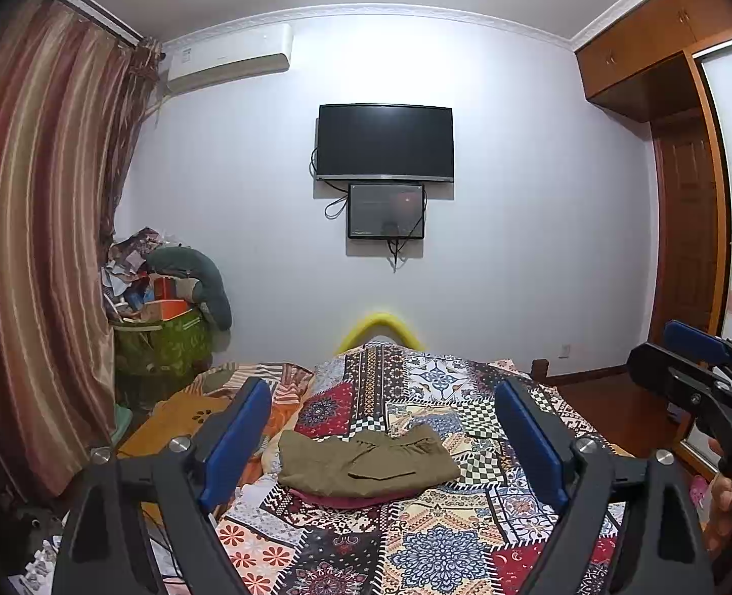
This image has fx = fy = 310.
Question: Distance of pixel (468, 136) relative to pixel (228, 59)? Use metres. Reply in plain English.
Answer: I get 1.53 m.

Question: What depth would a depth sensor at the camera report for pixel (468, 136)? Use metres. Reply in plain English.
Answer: Close to 1.53 m.

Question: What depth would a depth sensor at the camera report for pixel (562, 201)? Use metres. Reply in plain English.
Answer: The camera is 1.60 m from pixel (562, 201).

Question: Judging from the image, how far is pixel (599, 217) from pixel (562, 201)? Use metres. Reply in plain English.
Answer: Best guess: 0.34 m.

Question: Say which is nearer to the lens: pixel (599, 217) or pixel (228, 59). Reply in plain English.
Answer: Pixel (228, 59) is nearer the lens.

